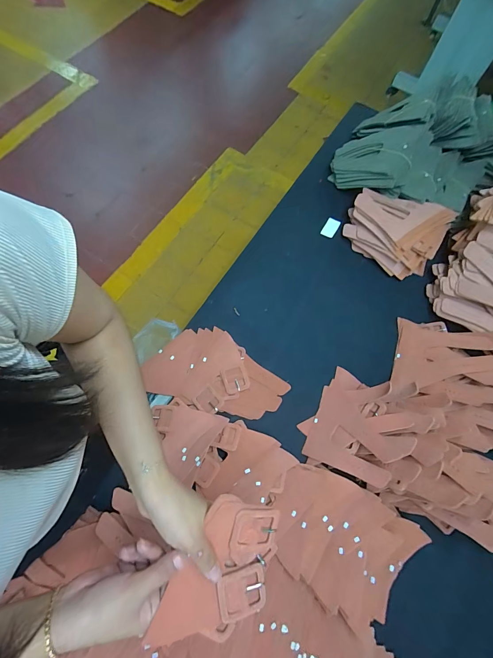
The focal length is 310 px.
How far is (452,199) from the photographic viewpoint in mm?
731

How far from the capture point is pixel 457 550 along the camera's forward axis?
20.57 inches

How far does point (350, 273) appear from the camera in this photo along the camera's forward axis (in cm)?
70.8

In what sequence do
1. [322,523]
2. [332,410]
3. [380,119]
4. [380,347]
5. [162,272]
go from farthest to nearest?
[162,272] → [380,119] → [380,347] → [332,410] → [322,523]

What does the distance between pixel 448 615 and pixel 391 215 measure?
727mm

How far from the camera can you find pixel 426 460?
452 millimetres

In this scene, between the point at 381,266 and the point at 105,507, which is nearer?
the point at 105,507

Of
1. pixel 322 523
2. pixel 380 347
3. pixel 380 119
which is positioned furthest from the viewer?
pixel 380 119

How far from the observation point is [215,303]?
66.1 cm

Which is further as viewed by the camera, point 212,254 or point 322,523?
point 212,254

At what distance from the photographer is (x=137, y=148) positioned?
1.769 meters

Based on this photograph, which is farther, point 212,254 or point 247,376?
point 212,254

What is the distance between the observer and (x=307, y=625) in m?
0.447

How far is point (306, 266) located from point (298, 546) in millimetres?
530

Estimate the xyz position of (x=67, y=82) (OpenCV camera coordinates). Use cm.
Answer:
(-109.8, -151.5, 190.6)

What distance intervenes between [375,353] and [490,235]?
31.8 cm

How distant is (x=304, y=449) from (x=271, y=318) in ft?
0.879

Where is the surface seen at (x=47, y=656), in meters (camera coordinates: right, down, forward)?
(-0.172, 0.281, 0.267)

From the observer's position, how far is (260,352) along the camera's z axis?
25.77 inches

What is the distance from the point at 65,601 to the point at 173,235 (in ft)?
5.003

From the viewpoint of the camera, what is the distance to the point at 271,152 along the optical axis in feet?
5.960

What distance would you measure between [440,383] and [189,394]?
46.7cm

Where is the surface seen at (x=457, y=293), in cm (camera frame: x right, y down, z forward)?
(42.7, -7.1, 62.6)
